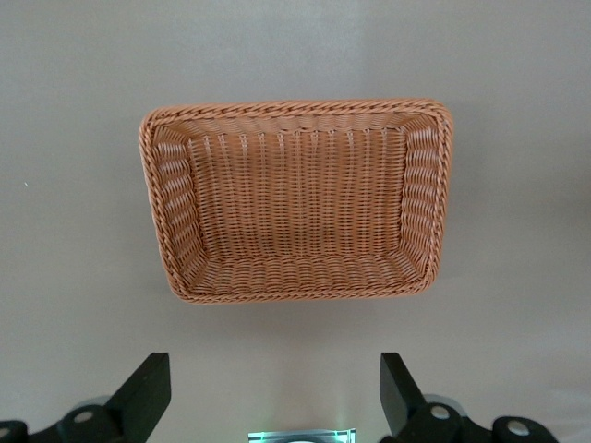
the brown basket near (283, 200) distance from fingertips: 32.3 cm
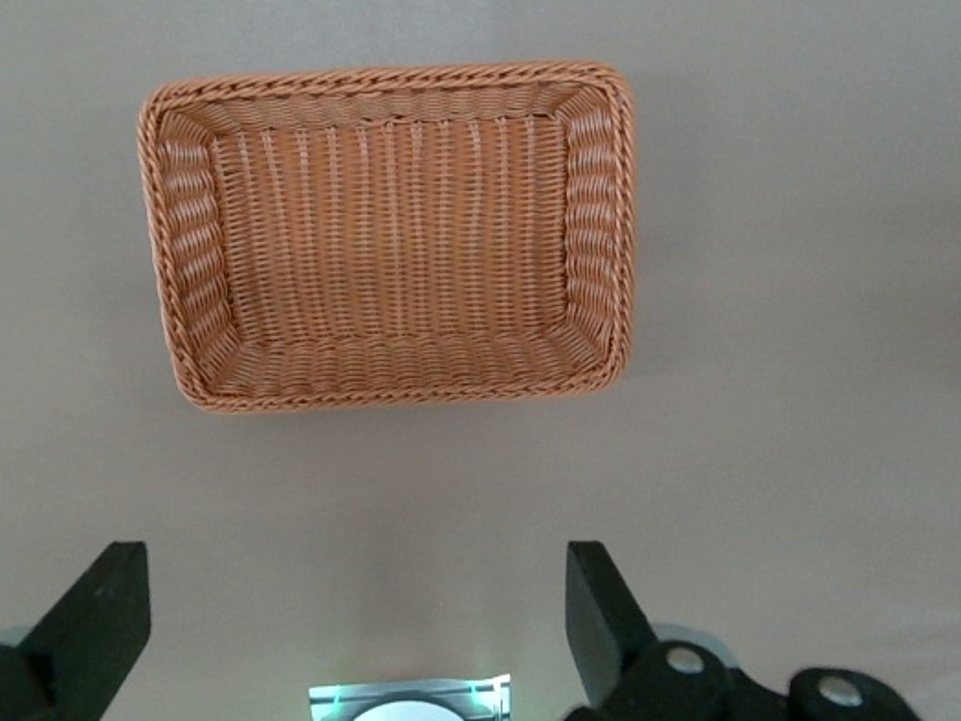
the brown basket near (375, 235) distance from fingertips: 41.3 cm
